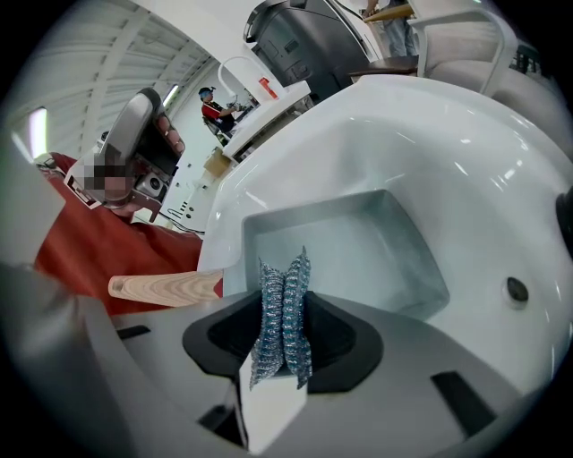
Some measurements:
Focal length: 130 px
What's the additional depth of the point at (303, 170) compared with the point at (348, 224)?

2.9 centimetres

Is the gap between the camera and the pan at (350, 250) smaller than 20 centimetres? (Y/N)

Y

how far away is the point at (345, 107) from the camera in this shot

16.7 centimetres

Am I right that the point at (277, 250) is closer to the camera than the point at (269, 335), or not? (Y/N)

N

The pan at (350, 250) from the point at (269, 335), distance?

13.4 centimetres

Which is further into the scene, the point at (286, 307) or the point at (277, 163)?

the point at (277, 163)

